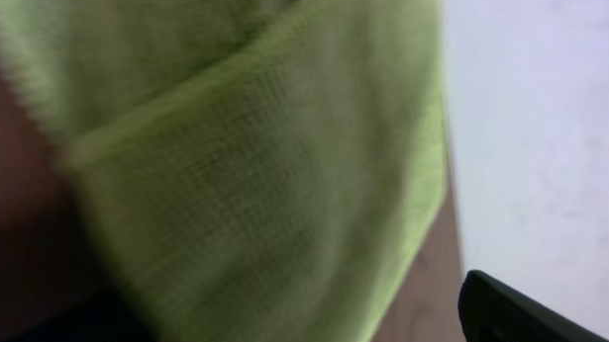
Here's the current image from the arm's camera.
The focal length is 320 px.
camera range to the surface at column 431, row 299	0.302 meters
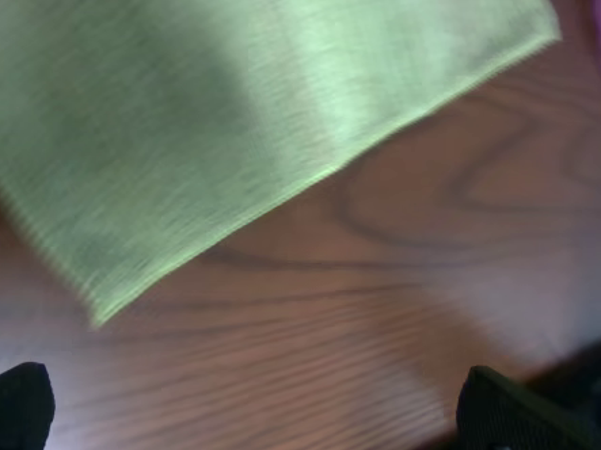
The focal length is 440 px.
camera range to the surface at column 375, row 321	0.243 meters
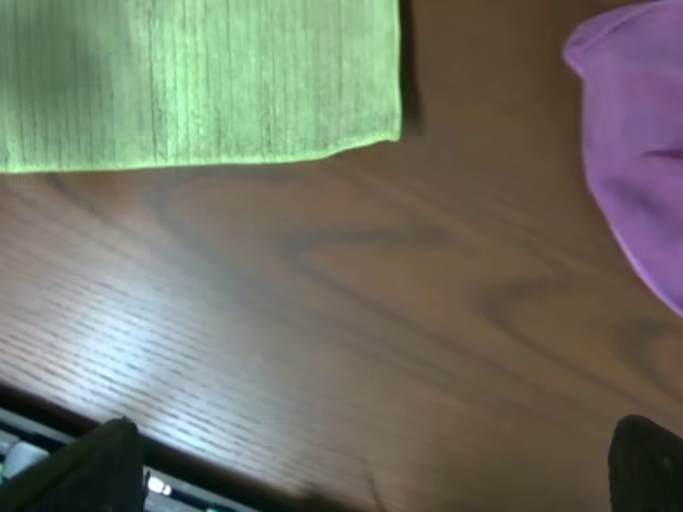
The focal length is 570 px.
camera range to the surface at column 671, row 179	0.345 meters
